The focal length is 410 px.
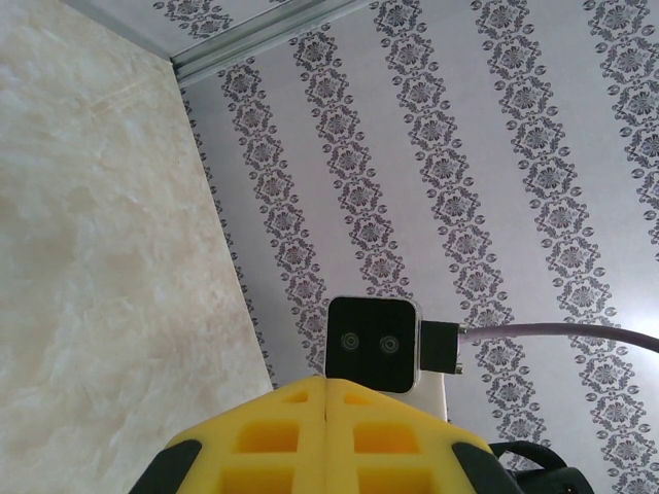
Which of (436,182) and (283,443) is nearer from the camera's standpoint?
(283,443)

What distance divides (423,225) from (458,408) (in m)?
0.294

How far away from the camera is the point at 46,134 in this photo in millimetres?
352

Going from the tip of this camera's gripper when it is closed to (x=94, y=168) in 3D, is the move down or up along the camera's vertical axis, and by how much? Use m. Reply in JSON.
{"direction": "up", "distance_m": 0.115}

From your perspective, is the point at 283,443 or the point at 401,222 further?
the point at 401,222

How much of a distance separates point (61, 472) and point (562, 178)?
2.151 feet

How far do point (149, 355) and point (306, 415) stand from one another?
0.369 meters

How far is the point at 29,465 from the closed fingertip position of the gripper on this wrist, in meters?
0.278

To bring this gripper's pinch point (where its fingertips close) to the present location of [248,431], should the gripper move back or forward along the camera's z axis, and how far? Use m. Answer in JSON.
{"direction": "back", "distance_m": 0.023}

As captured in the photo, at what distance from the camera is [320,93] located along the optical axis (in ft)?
2.109

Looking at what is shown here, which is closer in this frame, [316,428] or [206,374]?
[316,428]

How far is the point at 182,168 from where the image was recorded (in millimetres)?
555

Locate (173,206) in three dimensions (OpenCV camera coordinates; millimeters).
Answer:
(-187, -55, 507)

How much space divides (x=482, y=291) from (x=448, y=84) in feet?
1.030

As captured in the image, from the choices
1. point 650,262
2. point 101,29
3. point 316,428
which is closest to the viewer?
point 316,428

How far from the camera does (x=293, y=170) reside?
665 millimetres

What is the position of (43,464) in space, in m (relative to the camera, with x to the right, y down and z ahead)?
(-0.189, 0.145, 0.271)

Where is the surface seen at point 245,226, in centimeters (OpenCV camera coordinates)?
(-13.0, -4.0, 68.6)

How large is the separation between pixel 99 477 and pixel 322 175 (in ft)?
1.599

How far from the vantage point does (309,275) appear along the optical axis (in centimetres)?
67.6

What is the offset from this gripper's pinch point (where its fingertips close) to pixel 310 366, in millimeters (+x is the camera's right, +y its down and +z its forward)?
(-21, 164, 594)

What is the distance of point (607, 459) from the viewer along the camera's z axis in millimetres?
596

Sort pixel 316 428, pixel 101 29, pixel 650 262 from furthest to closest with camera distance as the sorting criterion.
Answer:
1. pixel 650 262
2. pixel 101 29
3. pixel 316 428

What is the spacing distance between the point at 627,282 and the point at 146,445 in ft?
2.093

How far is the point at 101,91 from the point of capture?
0.437 meters

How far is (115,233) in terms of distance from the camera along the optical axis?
39.8cm

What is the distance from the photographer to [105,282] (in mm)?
368
